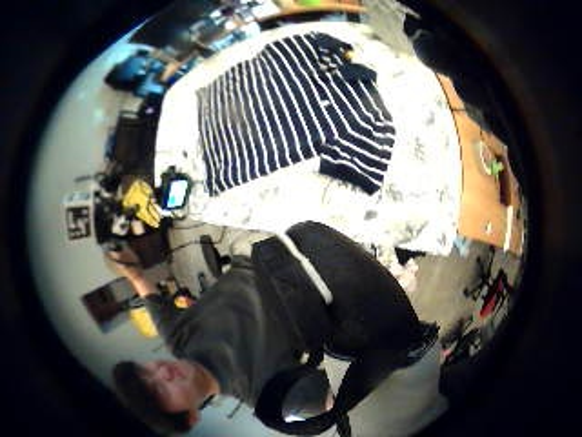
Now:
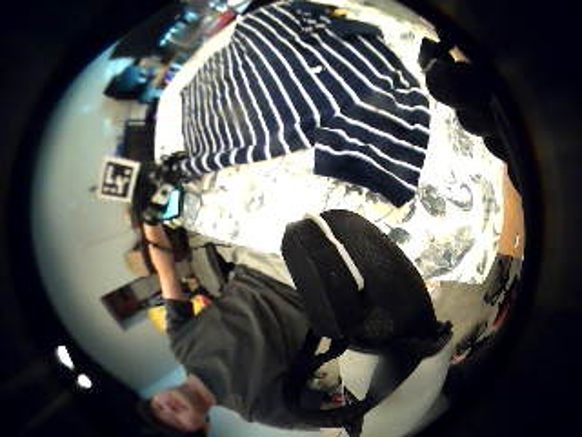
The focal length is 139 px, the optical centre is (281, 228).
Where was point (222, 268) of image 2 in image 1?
[218, 261]
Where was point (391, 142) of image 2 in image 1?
[367, 157]
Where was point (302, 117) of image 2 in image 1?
[313, 136]
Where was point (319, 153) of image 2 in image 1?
[323, 161]
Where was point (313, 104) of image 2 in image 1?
[320, 128]
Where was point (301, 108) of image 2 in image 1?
[312, 130]
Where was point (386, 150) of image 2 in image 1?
[364, 161]
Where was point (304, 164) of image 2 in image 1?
[313, 167]
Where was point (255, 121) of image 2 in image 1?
[275, 131]
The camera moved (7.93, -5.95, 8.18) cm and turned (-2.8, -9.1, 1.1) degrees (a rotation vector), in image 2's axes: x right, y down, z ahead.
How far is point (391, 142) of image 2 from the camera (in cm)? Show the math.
In image 1: (367, 157)
Lens distortion: too large to triangulate
Estimated depth ≈ 13.4 cm
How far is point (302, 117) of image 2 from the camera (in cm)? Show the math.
In image 1: (313, 136)
Lens distortion: too large to triangulate
Estimated depth ≈ 17.6 cm
